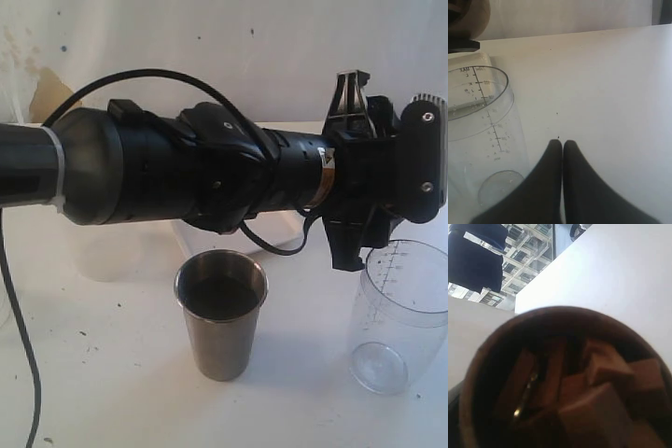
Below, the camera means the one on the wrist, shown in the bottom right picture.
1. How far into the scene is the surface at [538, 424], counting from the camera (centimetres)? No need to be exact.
Estimated at 7 centimetres.
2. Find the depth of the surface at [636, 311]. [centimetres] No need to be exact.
The camera is 33 centimetres from the surface at [636, 311].
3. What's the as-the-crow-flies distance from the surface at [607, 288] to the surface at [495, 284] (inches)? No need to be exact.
Roughly 33 inches in a straight line.
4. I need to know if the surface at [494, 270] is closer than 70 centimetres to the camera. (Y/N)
N.
